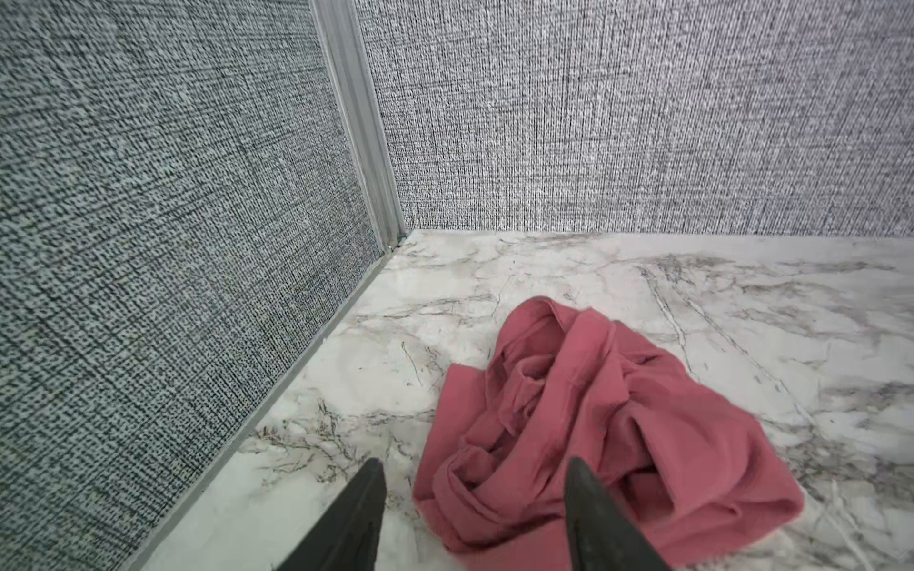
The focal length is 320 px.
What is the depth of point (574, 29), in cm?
37.8
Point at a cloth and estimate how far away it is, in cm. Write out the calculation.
Position in the image: (579, 389)
Edge pixels: (430, 433), (763, 433)
Size in pixels = 763 - 430 = 333 px
Physical size ~ 19.4 cm
Distance = focal length * physical size / size in pixels = 320 * 19.4 / 333 = 18.6 cm
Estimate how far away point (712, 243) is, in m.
0.41
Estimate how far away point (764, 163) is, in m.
0.40
